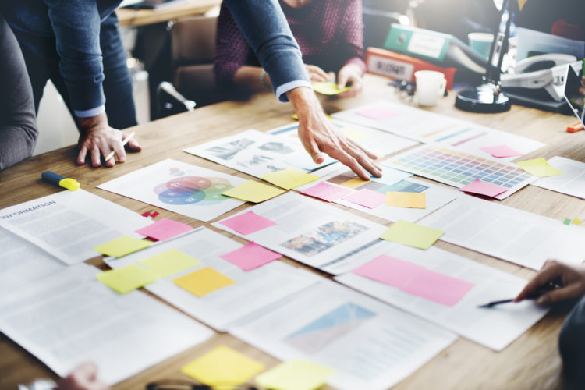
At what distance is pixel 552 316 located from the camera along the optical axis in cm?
85

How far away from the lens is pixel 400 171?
4.53 ft

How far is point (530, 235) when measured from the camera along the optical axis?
1080 mm

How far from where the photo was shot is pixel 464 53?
2.07 metres

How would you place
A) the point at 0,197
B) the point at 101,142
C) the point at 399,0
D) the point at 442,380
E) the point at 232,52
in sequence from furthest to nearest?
1. the point at 399,0
2. the point at 232,52
3. the point at 101,142
4. the point at 0,197
5. the point at 442,380

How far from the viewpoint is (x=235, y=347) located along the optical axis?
78 centimetres

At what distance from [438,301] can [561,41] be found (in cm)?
143

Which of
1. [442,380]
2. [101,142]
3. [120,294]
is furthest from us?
[101,142]

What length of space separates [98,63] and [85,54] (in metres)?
0.05

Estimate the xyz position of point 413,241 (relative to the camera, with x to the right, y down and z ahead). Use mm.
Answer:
(233, 89, 1051)

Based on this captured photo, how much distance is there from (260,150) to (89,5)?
0.59 meters

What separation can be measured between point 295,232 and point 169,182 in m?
0.38

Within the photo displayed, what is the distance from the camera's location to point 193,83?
2.47 metres

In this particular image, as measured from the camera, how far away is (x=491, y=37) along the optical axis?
2146 millimetres

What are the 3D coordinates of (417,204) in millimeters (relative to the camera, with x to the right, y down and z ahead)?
(275, 21, 1201)

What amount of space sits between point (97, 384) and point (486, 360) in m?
0.52

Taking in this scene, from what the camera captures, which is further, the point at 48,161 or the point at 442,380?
the point at 48,161

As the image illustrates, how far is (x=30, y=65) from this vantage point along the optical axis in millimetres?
1736

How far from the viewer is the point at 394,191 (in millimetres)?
1265

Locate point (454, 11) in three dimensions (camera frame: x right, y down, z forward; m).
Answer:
(0.74, -0.84, 2.51)

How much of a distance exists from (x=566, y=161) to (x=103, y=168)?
3.99 ft

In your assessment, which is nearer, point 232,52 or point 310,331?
point 310,331

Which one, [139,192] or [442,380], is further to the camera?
[139,192]
